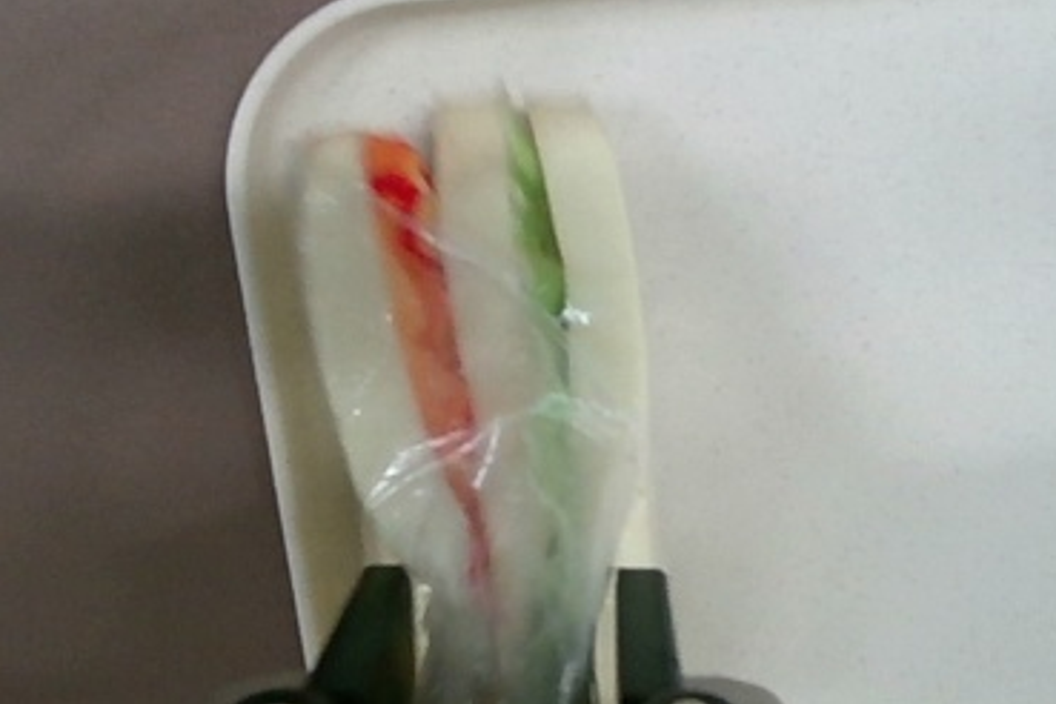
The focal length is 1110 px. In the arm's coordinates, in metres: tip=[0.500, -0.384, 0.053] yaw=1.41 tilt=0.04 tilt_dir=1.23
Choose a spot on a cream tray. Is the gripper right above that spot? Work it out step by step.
Cream tray: pixel (1051, 290)
Spot straight below the gripper: (517, 627)
Gap right in the image ≈ 0.099 m
Gap up in the image ≈ 0.040 m
Image right, in the arm's axes = (cos(yaw), sin(yaw)) = (cos(1.41), sin(1.41)) = (0.160, 0.987)
Image up, in the arm's axes = (-sin(yaw), cos(yaw)) = (-0.987, 0.160)
Move = gap right × image right + gap up × image up = 0.099 × (0.160, 0.987) + 0.040 × (-0.987, 0.160) = (-0.024, 0.104) m
New position = tip + move = (0.500, -0.384) + (-0.024, 0.104) = (0.476, -0.280) m
Length of the move = √((-0.024)² + 0.104²) = 0.107 m
Lined up (within 0.02 m)? 0.107 ≥ 0.02, so no
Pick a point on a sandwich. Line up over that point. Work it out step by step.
Sandwich: pixel (482, 402)
Spot straight below the gripper: (517, 627)
Gap right in the image ≈ -0.004 m
Gap up in the image ≈ 0.036 m
Image right, in the arm's axes = (cos(yaw), sin(yaw)) = (cos(1.41), sin(1.41)) = (0.160, 0.987)
Image up, in the arm's axes = (-sin(yaw), cos(yaw)) = (-0.987, 0.160)
Move = gap right × image right + gap up × image up = -0.004 × (0.160, 0.987) + 0.036 × (-0.987, 0.160) = (-0.036, 0.002) m
New position = tip + move = (0.500, -0.384) + (-0.036, 0.002) = (0.464, -0.382) m
Length of the move = √((-0.036)² + 0.002²) = 0.036 m
Lined up before moving (within 0.02 m)? 0.036 ≥ 0.02, so no
